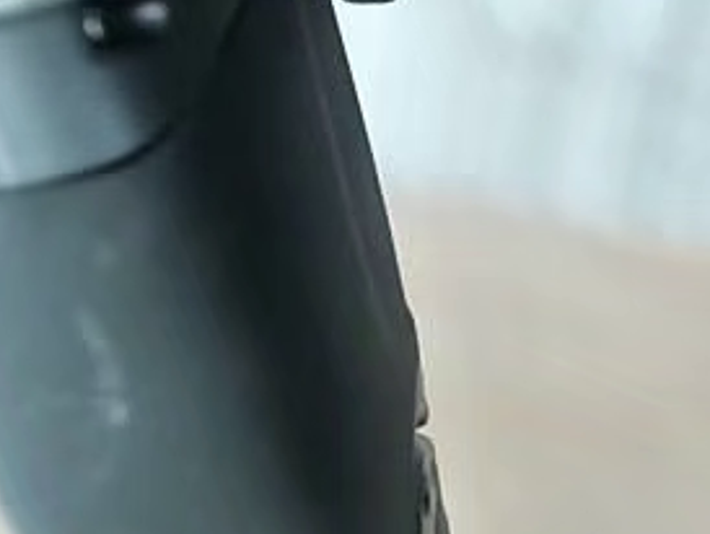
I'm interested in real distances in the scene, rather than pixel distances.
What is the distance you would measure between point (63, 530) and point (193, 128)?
0.116 ft

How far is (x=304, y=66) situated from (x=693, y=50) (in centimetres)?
67.0

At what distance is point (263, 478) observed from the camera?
6.8 centimetres

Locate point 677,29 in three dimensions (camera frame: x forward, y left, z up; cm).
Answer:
(64.5, -28.5, 21.0)

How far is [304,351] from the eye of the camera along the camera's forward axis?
66 millimetres

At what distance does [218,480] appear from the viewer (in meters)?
0.07

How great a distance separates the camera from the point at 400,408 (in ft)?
0.28

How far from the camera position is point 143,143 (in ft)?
0.17

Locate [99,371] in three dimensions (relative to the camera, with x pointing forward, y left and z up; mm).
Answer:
(61, 17, -7)

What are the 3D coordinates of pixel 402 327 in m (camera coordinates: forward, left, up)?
(0.088, -0.005, -0.006)

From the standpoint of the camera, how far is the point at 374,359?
0.08 metres

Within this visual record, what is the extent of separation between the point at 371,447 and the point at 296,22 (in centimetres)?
3.9

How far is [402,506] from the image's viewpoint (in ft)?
0.28

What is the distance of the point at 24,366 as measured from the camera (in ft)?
0.20

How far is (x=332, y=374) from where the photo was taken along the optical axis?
0.227 feet
